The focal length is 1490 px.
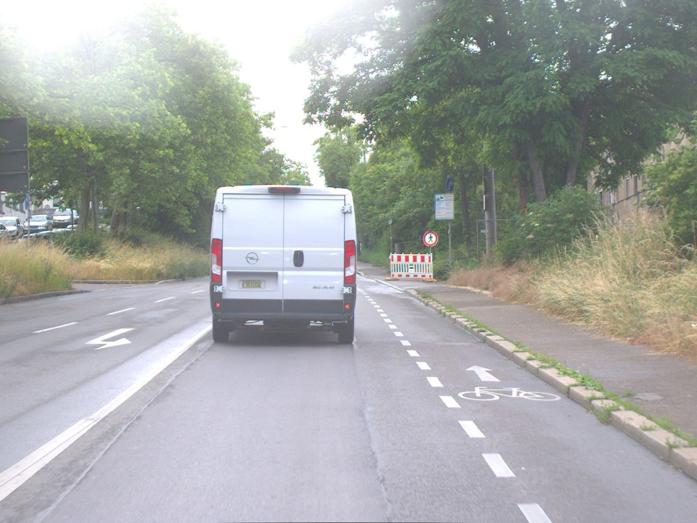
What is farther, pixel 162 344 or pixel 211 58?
pixel 211 58

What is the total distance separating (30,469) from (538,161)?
29.7 meters

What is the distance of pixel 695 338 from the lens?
1748 centimetres

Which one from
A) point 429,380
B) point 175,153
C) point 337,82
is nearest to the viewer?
point 429,380

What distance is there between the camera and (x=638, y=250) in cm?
2571

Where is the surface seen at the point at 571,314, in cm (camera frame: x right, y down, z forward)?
(381, 89, 2551)

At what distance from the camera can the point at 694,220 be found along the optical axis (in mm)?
23997

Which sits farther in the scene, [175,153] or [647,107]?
[175,153]

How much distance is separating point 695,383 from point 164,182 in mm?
47791

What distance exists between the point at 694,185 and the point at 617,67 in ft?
40.1

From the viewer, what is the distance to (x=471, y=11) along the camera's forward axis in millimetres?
36928

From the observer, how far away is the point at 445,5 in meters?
41.8

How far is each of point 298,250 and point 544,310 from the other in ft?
29.7

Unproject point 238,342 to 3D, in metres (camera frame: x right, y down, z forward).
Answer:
(-1.51, 1.11, 20.56)

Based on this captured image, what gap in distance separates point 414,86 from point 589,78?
4.34m

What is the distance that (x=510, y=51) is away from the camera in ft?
125

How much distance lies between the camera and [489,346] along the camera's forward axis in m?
20.6

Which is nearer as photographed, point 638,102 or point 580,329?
point 580,329

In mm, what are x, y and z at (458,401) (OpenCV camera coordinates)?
(1019, 1278, 13775)

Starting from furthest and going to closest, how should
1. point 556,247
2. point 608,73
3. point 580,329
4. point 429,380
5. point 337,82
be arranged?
1. point 337,82
2. point 608,73
3. point 556,247
4. point 580,329
5. point 429,380

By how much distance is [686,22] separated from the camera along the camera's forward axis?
121ft

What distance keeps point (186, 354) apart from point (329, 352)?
6.26 ft

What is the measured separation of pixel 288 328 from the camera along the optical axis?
68.4 ft
